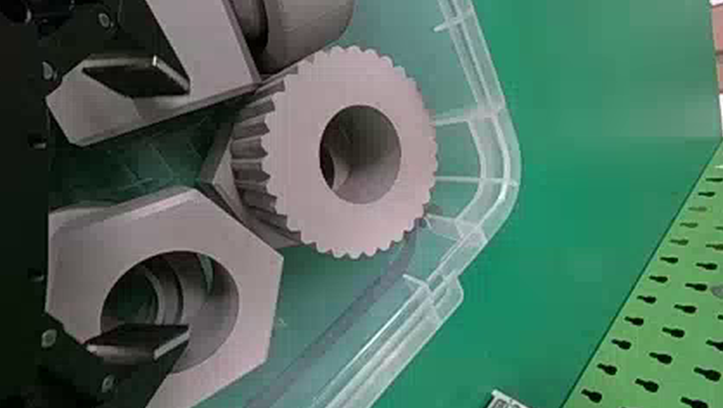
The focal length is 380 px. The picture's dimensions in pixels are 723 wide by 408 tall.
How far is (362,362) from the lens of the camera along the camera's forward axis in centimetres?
16.0

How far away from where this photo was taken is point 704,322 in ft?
1.75

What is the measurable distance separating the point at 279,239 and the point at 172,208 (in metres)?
0.08

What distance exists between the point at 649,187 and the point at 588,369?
32.9cm

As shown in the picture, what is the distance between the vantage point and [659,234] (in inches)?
26.57

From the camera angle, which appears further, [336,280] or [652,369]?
[652,369]

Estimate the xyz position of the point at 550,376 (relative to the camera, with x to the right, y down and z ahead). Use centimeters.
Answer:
(26.1, 23.7, 50.6)

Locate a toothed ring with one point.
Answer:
[293,172]

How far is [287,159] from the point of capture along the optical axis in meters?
0.17

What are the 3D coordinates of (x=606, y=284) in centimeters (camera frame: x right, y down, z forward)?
(38.3, 12.6, 57.7)

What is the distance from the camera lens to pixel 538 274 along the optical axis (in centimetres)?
47.6

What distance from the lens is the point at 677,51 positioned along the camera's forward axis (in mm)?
668

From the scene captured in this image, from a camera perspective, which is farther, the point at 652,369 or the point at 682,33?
the point at 682,33

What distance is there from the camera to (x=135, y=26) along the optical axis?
0.376 ft

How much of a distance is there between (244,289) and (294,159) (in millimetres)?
61

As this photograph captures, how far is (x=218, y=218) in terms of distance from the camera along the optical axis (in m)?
0.15

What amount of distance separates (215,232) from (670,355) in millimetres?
650
